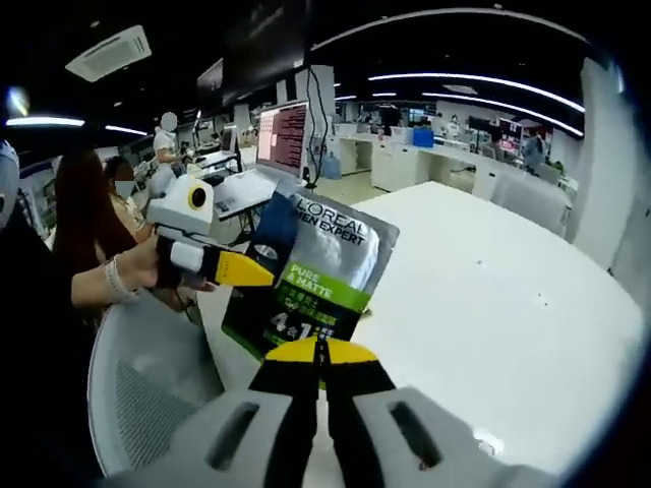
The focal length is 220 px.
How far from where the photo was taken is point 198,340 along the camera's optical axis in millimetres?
306

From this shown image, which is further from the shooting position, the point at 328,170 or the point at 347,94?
the point at 347,94

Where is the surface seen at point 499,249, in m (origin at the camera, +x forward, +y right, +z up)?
(0.473, 0.521, -0.018)

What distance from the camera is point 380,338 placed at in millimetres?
309

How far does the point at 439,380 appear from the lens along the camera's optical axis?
0.227 metres

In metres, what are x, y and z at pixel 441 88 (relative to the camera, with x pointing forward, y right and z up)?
(3.629, 2.923, 3.812)

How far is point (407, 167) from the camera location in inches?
97.40

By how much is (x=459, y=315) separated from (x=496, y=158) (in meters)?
3.929

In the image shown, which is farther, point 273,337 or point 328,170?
point 328,170

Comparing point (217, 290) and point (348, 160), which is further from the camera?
point (348, 160)

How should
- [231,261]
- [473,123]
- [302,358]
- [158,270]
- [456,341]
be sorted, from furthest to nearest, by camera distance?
[473,123] → [456,341] → [158,270] → [231,261] → [302,358]

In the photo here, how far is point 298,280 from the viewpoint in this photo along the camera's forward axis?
17.1 cm

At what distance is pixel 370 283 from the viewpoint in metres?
0.172

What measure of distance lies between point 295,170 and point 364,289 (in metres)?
0.485

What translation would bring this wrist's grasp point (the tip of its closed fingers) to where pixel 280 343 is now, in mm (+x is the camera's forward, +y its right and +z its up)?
(38, -48, -29)

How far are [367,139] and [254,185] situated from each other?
2761mm

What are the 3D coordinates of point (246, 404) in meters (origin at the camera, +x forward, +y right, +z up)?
(0.050, -0.024, -0.050)

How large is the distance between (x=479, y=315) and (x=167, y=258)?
486 mm

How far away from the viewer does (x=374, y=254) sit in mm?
175

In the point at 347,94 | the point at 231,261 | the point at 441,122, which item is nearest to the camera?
the point at 231,261

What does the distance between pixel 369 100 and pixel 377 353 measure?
20.289 ft

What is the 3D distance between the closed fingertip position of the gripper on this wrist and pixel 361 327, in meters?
0.227

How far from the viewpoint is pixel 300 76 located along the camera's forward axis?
330.5cm

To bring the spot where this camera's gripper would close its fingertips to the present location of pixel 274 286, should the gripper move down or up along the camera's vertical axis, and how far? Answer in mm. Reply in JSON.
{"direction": "up", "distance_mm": 20}

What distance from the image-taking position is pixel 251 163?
1.660 meters

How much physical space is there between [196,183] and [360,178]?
11.908 feet

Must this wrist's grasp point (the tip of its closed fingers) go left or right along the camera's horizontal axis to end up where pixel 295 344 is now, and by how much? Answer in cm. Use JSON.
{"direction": "left", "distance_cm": 2.5}
